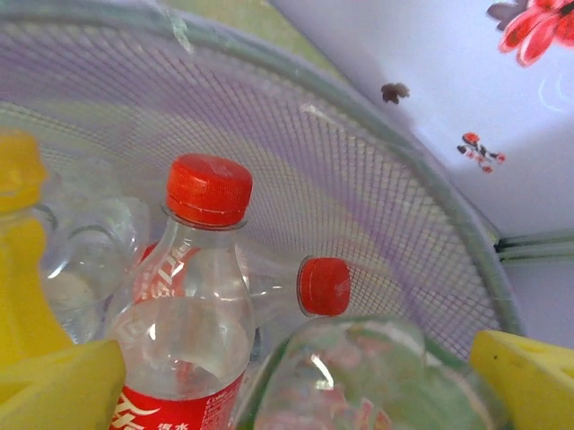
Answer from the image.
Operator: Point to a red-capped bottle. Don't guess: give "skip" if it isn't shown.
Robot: (201, 296)
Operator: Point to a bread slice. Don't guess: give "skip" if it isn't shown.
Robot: skip
